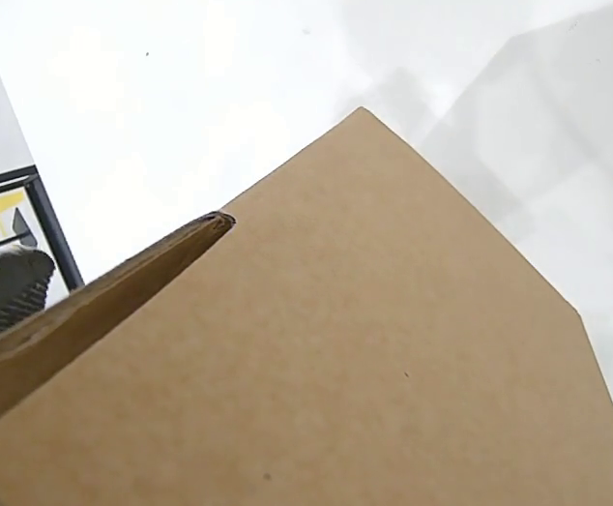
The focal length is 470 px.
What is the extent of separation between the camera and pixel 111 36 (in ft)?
1.03

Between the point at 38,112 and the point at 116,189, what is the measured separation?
0.448ft

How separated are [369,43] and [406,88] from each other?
0.03 meters

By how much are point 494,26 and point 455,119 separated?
38 mm

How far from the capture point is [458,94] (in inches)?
7.13

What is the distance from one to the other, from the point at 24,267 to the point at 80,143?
327mm

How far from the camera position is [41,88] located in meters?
0.42

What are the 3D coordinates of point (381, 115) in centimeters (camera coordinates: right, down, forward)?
(3.2, -6.2, 20.8)

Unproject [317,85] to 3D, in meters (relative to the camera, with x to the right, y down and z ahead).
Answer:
(0.003, -0.081, 0.223)

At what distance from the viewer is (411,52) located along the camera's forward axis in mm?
187

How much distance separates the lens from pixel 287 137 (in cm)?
25.0

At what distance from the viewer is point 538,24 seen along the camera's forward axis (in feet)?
0.50

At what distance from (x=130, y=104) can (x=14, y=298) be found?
24.6cm

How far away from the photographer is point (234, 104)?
0.27 m

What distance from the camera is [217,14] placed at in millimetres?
246

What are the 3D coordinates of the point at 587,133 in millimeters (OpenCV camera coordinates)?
(97, -41, 158)

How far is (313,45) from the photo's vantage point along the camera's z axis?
0.21 m
